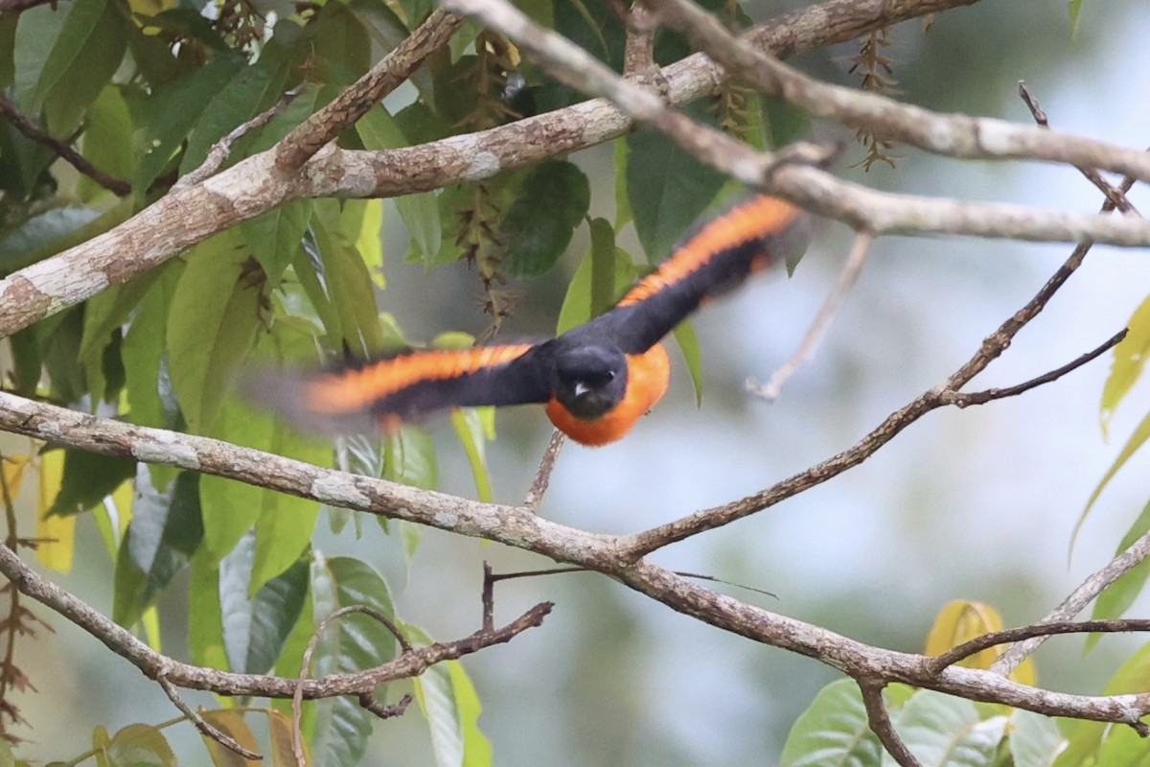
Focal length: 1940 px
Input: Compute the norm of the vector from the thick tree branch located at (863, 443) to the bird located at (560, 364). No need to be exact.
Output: 21 cm
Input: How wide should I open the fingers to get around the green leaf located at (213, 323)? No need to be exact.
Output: 4 cm
